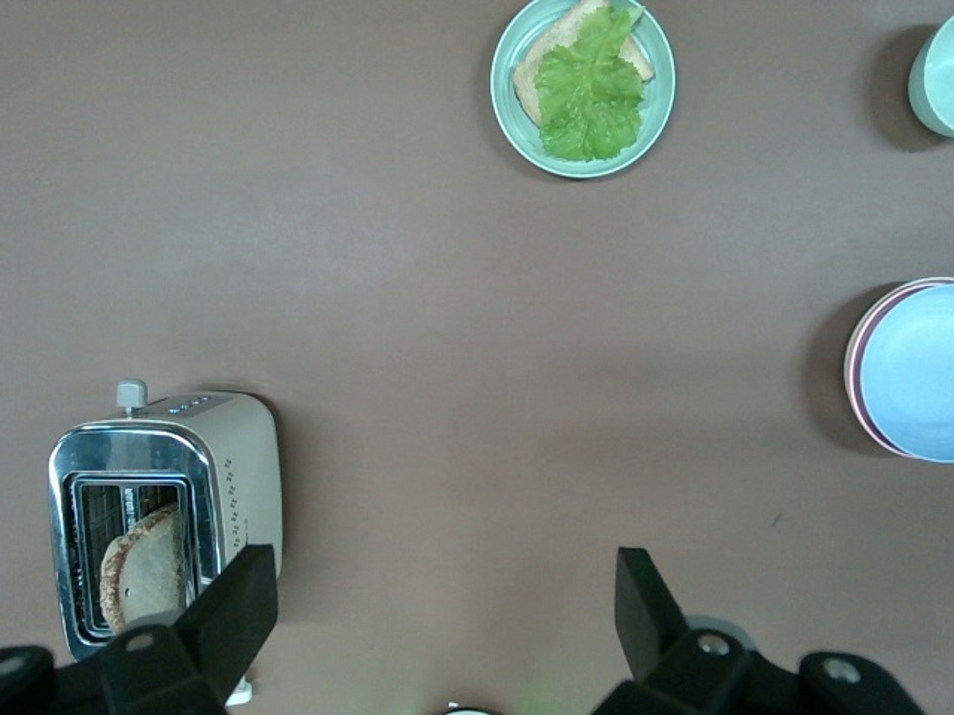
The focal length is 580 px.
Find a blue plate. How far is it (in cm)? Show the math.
Pixel: (921, 374)
Endpoints: (907, 298), (907, 452)
Span in pixels = 452 - 298 = 154 px
True span ≈ 17.4 cm
Depth = focal length * true span / span in pixels = 580 * 17.4 / 154 = 65.5 cm
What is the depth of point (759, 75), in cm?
63.8
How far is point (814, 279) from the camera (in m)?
0.667
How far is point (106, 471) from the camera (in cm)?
51.3
